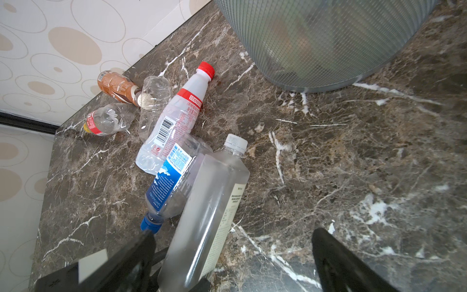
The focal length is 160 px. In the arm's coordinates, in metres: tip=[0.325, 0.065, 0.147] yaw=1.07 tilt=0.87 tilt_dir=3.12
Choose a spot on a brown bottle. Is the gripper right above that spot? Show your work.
Brown bottle: pixel (114, 83)
Where the gripper would land: (282, 214)
Gap right in the image ≈ -0.344 m
Gap up in the image ≈ 0.254 m
Image right, in the arm's axes = (cos(yaw), sin(yaw)) = (cos(1.07), sin(1.07)) = (0.480, 0.877)
Image up, in the arm's axes = (-sin(yaw), cos(yaw)) = (-0.877, 0.480)
Move = gap right × image right + gap up × image up = -0.344 × (0.480, 0.877) + 0.254 × (-0.877, 0.480) = (-0.388, -0.180) m
Goal = tip + move = (0.325, 0.065) + (-0.388, -0.180) = (-0.063, -0.115) m
Distance to move = √((-0.388)² + (-0.180)²) = 0.428 m
Lined up (within 0.02 m)? 0.428 ≥ 0.02, so no
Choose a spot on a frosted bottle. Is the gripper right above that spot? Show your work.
Frosted bottle: pixel (203, 228)
Where the gripper would land: (282, 214)
Gap right in the image ≈ -0.066 m
Gap up in the image ≈ -0.010 m
Image right, in the arm's axes = (cos(yaw), sin(yaw)) = (cos(1.07), sin(1.07)) = (0.480, 0.877)
Image up, in the arm's axes = (-sin(yaw), cos(yaw)) = (-0.877, 0.480)
Move = gap right × image right + gap up × image up = -0.066 × (0.480, 0.877) + (-0.010) × (-0.877, 0.480) = (-0.023, -0.063) m
Goal = tip + move = (0.325, 0.065) + (-0.023, -0.063) = (0.302, 0.002) m
Distance to move = √((-0.023)² + (-0.063)²) = 0.067 m
Lined up (within 0.02 m)? 0.067 ≥ 0.02, so no
